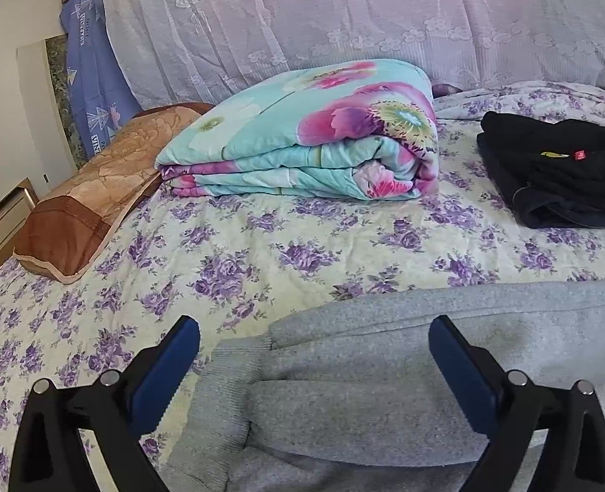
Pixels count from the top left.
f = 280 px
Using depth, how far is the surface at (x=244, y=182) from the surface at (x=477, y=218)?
30.7 centimetres.
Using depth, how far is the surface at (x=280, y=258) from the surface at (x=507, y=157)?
32.6 centimetres.
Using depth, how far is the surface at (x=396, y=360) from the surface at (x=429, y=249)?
12.9 centimetres.
